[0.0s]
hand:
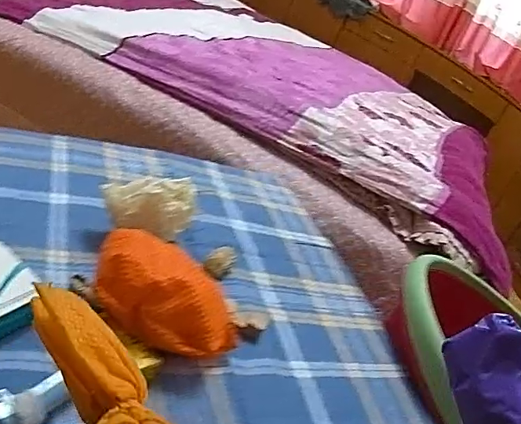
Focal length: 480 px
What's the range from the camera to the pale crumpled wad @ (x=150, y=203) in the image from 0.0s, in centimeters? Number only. 31.3
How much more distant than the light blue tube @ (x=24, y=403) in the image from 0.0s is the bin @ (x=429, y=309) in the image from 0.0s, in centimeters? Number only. 19.0
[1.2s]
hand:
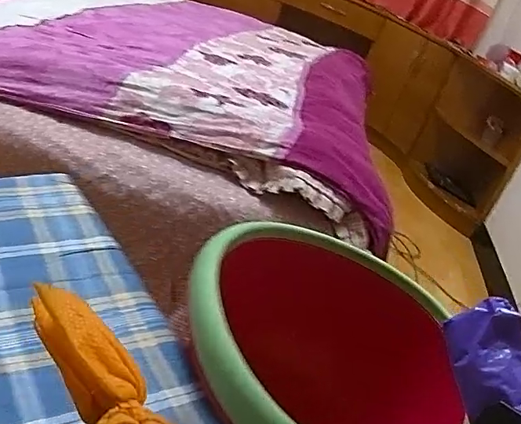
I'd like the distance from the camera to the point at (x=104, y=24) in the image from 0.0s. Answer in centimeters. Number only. 109.3
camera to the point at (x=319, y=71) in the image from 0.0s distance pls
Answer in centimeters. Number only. 153.3
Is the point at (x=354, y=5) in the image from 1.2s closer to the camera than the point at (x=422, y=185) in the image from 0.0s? no
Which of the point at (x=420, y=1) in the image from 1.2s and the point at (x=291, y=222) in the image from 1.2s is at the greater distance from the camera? point at (x=420, y=1) in the image from 1.2s
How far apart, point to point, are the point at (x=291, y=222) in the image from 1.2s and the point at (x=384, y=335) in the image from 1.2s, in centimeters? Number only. 30.6
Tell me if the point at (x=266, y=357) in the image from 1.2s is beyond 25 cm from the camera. yes
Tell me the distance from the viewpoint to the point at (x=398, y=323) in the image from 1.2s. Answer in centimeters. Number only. 44.0
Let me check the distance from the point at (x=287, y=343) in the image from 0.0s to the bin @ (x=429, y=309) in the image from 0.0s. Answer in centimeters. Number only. 12.7
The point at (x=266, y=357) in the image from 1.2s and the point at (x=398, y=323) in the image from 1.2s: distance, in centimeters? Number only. 14.0
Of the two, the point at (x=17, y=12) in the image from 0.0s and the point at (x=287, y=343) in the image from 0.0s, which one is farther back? point at (x=17, y=12) in the image from 0.0s
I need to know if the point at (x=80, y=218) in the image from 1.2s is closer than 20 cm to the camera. no
